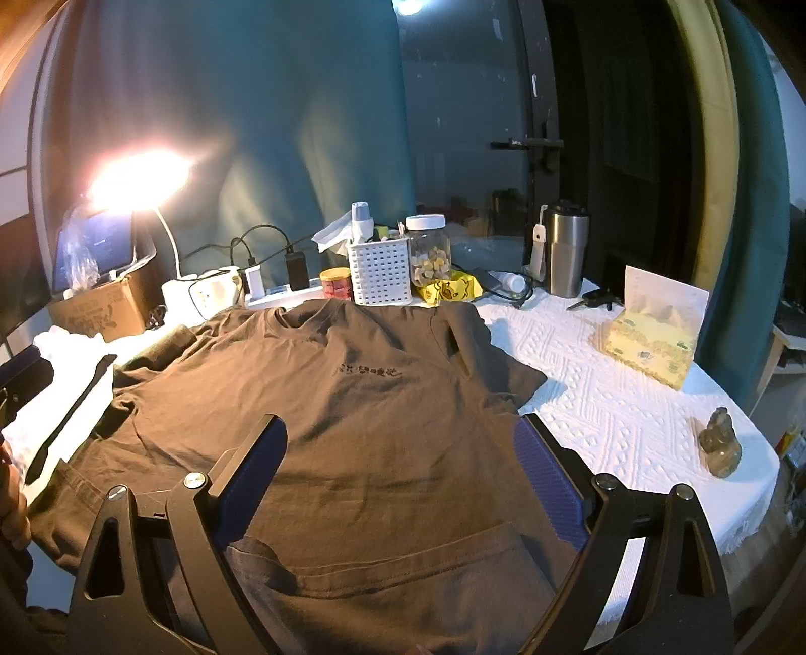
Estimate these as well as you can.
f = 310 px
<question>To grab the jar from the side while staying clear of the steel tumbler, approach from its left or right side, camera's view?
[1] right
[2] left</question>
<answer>[2]</answer>
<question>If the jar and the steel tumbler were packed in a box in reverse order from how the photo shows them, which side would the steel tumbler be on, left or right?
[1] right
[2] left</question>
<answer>[2]</answer>
